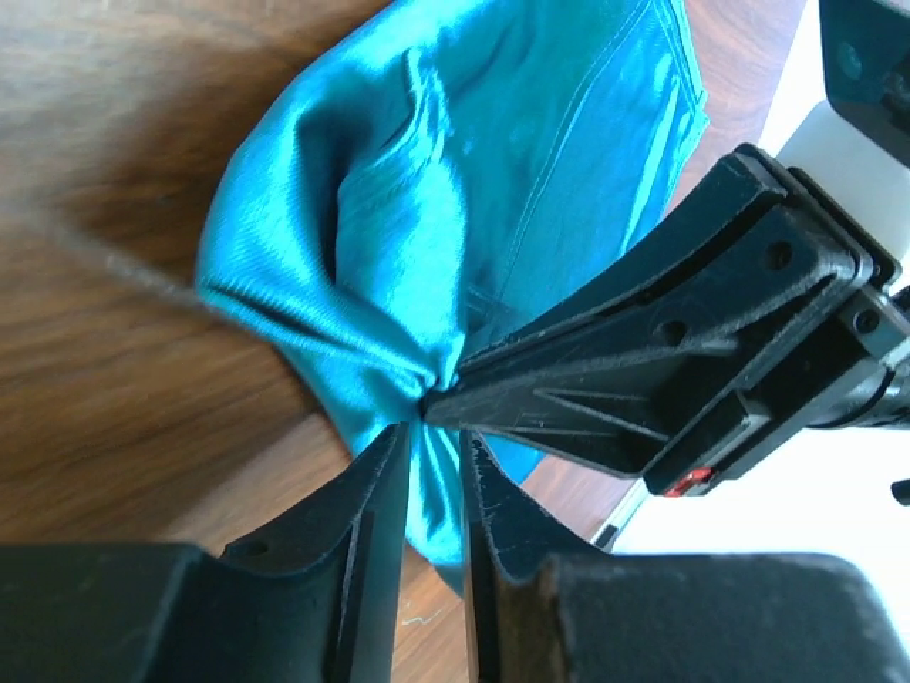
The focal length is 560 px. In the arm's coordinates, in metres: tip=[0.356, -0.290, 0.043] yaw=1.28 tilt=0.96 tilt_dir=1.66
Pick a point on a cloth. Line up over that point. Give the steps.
Cloth: pixel (465, 160)
Where the gripper would land: (371, 406)
Offset right in the picture: about 0.050 m
Offset up in the picture: about 0.060 m
Picture right, in the arm's axes = (cos(yaw), sin(yaw)) = (cos(1.28), sin(1.28)) = (0.287, 0.958)
Picture up, in the arm's axes = (-sin(yaw), cos(yaw)) = (-0.958, 0.287)
Move = offset right * picture right + offset up * picture up = 0.050 * (0.287, 0.958) + 0.060 * (-0.958, 0.287) = (-0.043, 0.065) m
New position = tip + move = (0.356, -0.290) + (-0.043, 0.065) = (0.313, -0.225) m
Distance to move = sqrt((-0.043)^2 + 0.065^2) = 0.078 m
Already lined up (within 0.02 m)? 0.078 >= 0.02, so no
